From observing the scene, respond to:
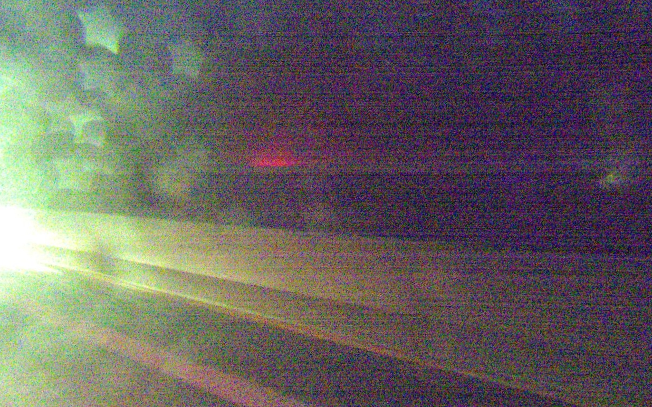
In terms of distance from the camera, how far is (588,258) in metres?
3.52

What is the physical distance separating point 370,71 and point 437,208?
37.8 metres

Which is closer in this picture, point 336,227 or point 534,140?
point 336,227

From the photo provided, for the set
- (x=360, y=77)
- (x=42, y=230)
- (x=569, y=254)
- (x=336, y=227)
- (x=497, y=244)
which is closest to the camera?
(x=569, y=254)

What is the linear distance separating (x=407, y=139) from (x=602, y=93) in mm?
16762

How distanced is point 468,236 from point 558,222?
2.55 feet

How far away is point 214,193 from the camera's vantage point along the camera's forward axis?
27.0ft

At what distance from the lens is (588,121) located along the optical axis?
33723 mm

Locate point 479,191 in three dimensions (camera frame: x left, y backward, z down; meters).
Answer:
(-1.59, -5.40, -0.12)

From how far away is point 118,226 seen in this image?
7846 millimetres

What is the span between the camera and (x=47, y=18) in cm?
154

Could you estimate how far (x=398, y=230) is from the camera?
4845 mm

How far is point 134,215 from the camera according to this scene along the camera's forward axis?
7.89 meters

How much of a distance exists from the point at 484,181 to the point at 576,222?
4.51 feet

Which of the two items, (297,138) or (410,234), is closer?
(410,234)

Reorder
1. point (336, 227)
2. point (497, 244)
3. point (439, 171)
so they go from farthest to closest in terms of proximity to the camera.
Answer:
point (439, 171), point (336, 227), point (497, 244)

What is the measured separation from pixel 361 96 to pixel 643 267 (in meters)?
39.7

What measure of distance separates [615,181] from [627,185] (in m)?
0.16

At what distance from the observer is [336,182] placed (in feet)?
22.4

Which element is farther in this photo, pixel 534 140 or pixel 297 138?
pixel 297 138

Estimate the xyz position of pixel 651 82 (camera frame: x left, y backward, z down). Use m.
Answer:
(-20.40, -31.99, -7.37)

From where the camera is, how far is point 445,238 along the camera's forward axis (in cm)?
429

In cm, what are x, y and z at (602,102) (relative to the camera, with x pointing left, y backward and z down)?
(-1182, -2192, -419)
